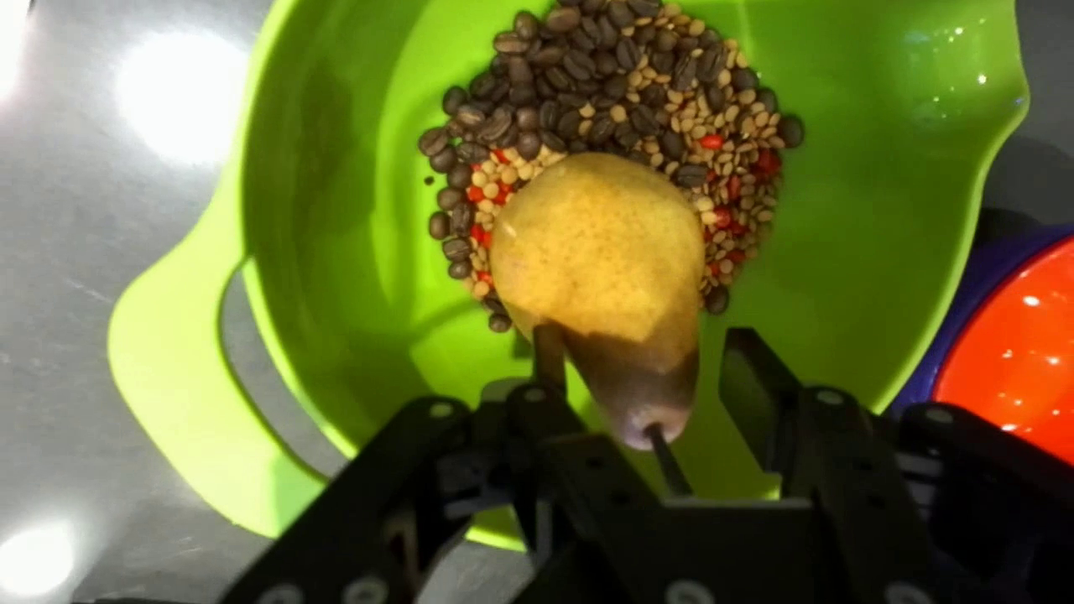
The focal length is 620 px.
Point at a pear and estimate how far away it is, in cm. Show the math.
Position in the image: (600, 252)
Edge pixels: (499, 294), (701, 306)
Span in the image = sqrt((701 - 499)^2 + (306 - 294)^2) = 202 px
Real span ≈ 5.9 cm
Distance = focal length * real span / span in the image = 620 * 5.9 / 202 = 18.1 cm
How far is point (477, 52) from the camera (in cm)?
20.1
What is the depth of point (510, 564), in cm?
28.2
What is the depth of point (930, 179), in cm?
17.6
